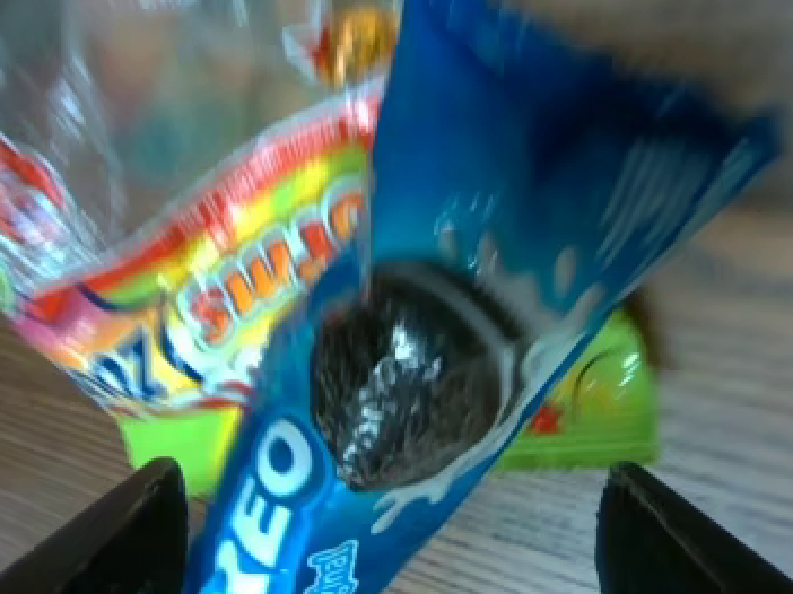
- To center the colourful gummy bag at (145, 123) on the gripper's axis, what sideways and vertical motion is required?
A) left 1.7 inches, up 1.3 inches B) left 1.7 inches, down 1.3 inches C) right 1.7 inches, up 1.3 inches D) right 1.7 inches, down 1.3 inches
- A)
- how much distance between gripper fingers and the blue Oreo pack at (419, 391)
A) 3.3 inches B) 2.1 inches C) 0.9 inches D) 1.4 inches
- C)
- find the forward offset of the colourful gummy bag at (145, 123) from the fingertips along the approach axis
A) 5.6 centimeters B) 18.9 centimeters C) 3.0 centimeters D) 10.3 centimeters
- A)
